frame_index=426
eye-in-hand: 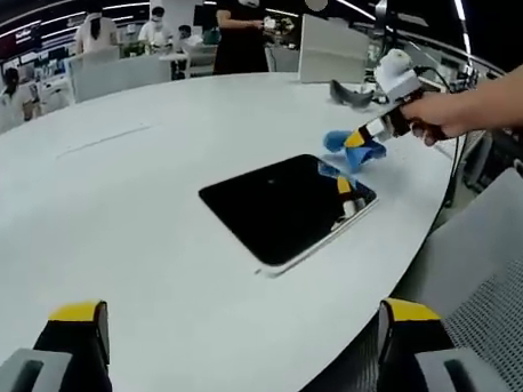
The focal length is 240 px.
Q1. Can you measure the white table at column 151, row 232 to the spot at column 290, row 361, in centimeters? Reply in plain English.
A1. The white table at column 151, row 232 and the spot at column 290, row 361 sit about 21.4 cm from each other.

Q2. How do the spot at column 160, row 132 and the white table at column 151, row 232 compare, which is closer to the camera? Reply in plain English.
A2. Between the spot at column 160, row 132 and the white table at column 151, row 232, the one that comes first in depth is the white table at column 151, row 232.

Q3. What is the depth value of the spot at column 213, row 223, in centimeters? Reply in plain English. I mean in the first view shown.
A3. The spot at column 213, row 223 lies at roughly 29.4 cm from the camera.

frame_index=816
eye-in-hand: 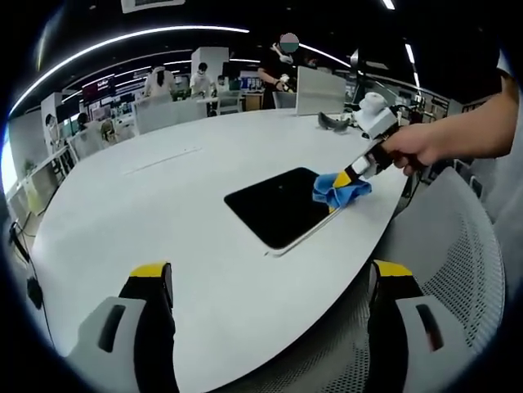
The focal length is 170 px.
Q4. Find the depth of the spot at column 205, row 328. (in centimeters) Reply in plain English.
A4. The depth of the spot at column 205, row 328 is 14.6 cm.

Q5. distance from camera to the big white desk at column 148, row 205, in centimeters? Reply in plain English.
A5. Looking through the camera, the big white desk at column 148, row 205 is about 31.9 cm away.

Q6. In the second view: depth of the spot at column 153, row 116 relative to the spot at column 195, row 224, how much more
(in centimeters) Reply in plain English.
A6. The distance from the camera to the spot at column 153, row 116 exceeds that to the spot at column 195, row 224 by 60.8 cm.

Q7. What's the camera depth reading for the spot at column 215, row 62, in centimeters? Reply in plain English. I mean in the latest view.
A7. The spot at column 215, row 62 lies at roughly 427.0 cm from the camera.

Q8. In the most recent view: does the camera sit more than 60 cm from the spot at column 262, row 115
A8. Yes

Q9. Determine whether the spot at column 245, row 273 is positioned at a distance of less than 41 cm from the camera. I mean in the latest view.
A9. Yes

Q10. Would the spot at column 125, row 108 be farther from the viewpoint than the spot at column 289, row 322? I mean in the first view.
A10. Yes

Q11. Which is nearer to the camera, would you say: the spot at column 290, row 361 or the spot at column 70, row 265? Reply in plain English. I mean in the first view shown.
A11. For the spot at column 290, row 361 versus the spot at column 70, row 265, closer to the camera is the spot at column 290, row 361.

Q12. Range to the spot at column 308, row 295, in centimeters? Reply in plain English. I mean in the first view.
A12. Along the camera's viewing axis, the spot at column 308, row 295 is 22.3 cm out.

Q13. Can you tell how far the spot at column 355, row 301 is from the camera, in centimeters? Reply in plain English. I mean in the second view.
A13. The spot at column 355, row 301 sits 17.7 cm from the camera.

